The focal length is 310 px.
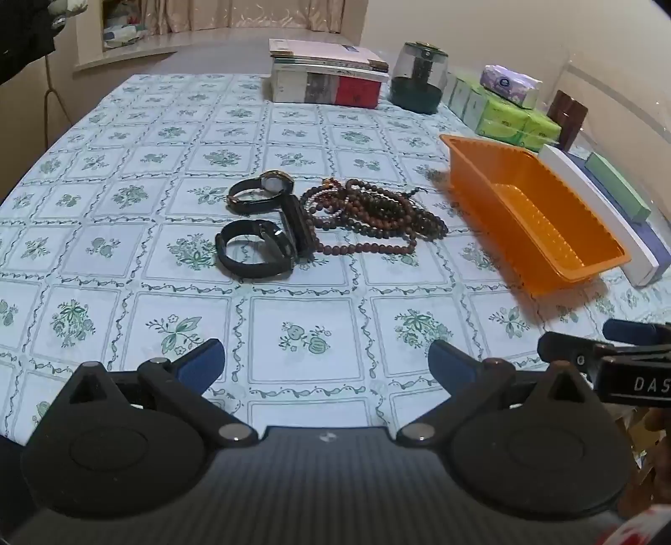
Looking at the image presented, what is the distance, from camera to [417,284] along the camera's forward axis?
281 mm

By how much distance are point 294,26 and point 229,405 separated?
2.20 meters

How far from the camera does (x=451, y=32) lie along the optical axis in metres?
1.11

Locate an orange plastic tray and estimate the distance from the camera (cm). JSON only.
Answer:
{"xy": [541, 251], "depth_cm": 24.6}

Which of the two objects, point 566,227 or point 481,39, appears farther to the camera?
point 481,39

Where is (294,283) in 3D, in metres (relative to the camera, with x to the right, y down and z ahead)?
(-0.028, 0.014, 0.264)

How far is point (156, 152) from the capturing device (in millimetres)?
371

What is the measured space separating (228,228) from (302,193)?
11.3cm

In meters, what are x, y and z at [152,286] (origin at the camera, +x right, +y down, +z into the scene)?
(-0.147, 0.017, 0.235)

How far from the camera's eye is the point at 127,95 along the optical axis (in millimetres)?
510

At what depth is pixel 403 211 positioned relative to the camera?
319mm

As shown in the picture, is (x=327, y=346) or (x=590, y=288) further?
(x=590, y=288)

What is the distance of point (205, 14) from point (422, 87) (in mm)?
1790

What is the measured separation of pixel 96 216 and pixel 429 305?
360 millimetres

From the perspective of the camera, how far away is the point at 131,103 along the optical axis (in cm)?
48.6

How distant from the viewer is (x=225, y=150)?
0.39 metres

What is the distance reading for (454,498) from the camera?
3.8 centimetres

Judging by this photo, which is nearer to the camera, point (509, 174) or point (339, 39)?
point (509, 174)
